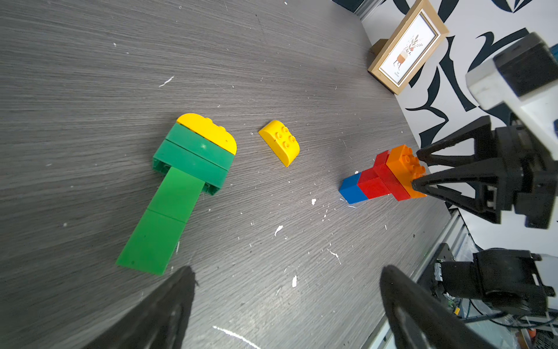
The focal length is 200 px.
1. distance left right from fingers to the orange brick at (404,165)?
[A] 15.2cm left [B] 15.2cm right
[B] 15.2cm right
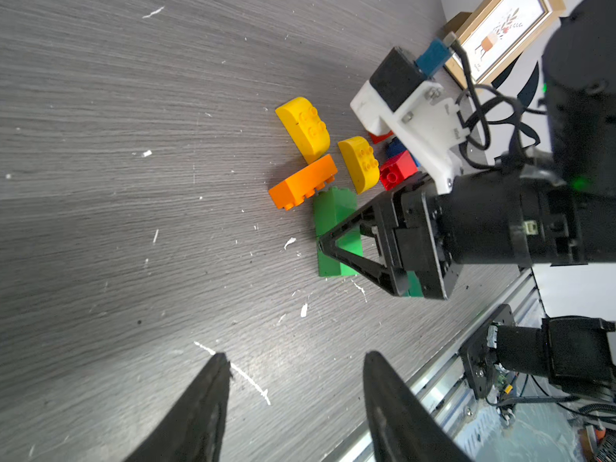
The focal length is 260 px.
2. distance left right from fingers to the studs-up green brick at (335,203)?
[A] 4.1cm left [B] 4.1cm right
[B] 4.1cm right
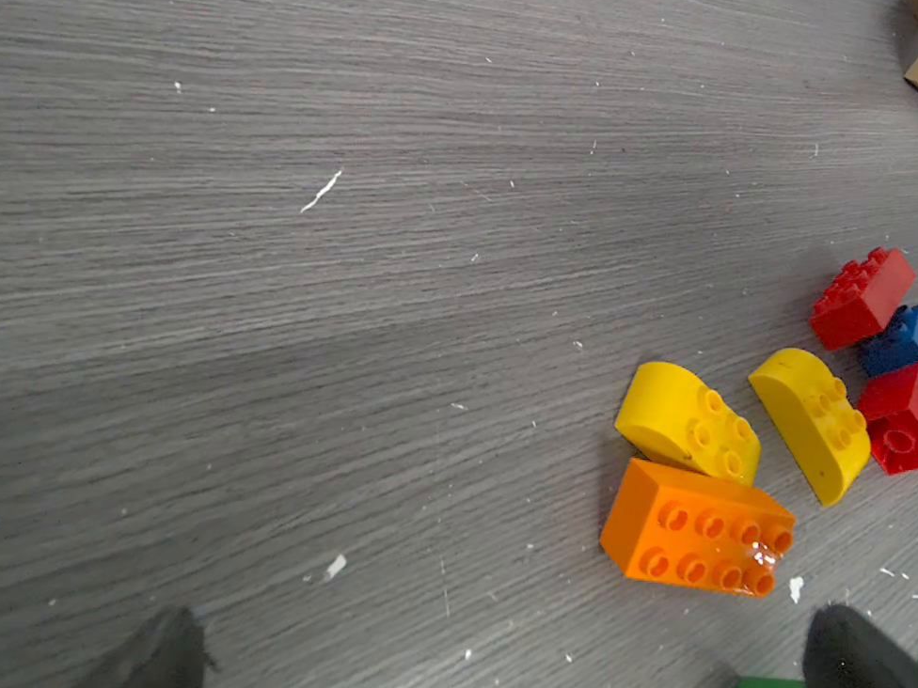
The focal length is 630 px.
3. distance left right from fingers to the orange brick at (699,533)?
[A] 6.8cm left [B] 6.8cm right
[B] 6.8cm right
